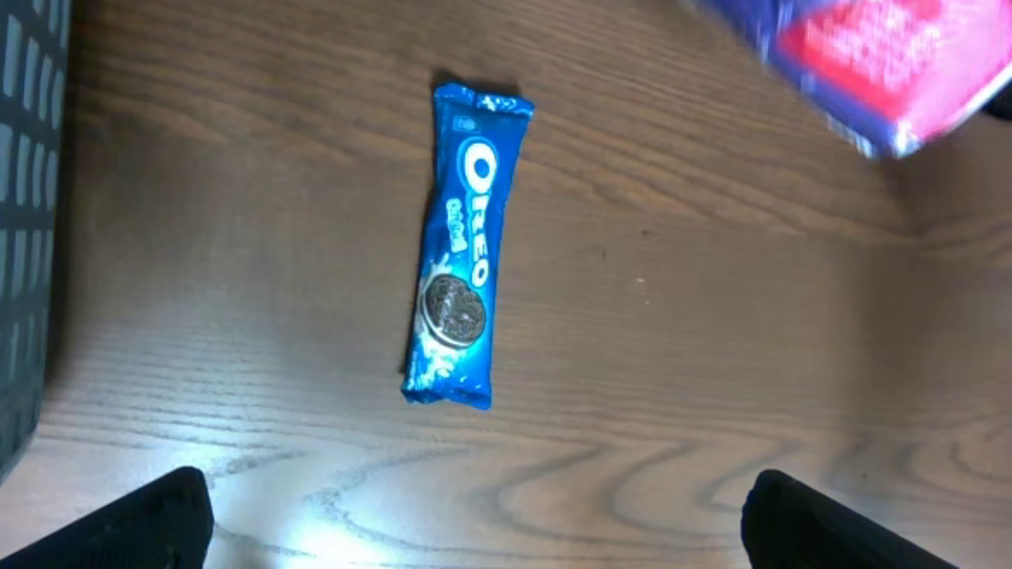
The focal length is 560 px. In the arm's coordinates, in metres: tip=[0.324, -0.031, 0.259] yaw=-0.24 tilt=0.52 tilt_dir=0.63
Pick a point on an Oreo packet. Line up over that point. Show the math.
Oreo packet: at (481, 120)
Spot straight below the gripper: (321, 328)
Error right in the image ≈ 0.093 m
Error up in the image ≈ 0.128 m
Image right, in the arm's axes = (cos(yaw), sin(yaw)) = (cos(-0.24), sin(-0.24)) = (0.971, -0.238)
Image up, in the arm's axes = (-sin(yaw), cos(yaw)) = (0.238, 0.971)
Move = error right × image right + error up × image up = 0.093 × (0.971, -0.238) + 0.128 × (0.238, 0.971) = (0.121, 0.102) m
Target = tip + move = (0.324, -0.031) + (0.121, 0.102) = (0.445, 0.071) m
Length of the move = √(0.121² + 0.102²) = 0.158 m
Lined up before the move (within 0.02 m)? 0.158 ≥ 0.02, so no
